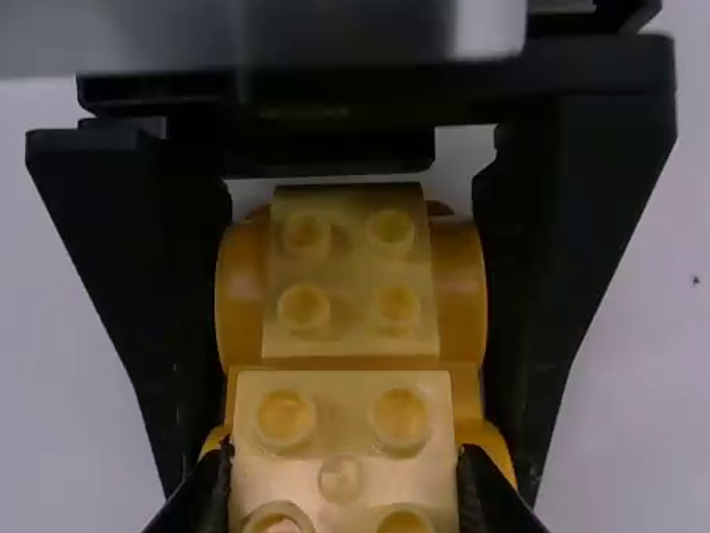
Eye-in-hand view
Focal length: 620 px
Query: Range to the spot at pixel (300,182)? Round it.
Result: Close to 17 cm.
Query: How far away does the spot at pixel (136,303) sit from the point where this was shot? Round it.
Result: About 10 cm from the camera.
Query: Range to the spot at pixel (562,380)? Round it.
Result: Close to 11 cm.
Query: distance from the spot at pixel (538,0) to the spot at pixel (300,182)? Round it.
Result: I get 9 cm.
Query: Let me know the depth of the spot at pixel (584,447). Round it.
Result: 14 cm, roughly.
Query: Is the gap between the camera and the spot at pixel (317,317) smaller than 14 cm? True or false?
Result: true
